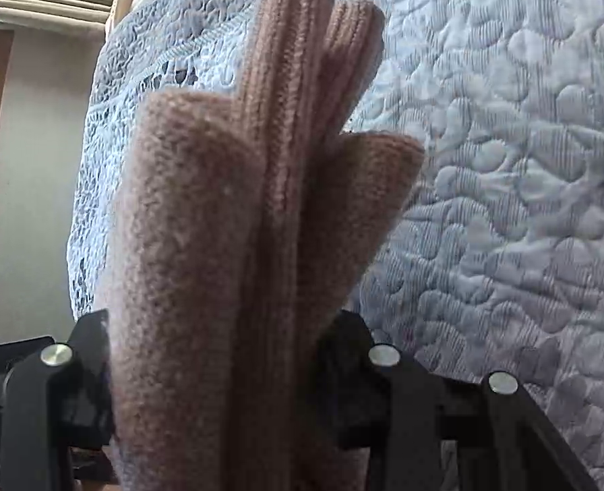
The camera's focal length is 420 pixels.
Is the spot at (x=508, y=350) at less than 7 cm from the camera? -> no
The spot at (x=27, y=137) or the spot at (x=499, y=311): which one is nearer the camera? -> the spot at (x=499, y=311)
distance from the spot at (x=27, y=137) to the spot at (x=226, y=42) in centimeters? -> 125.2 cm
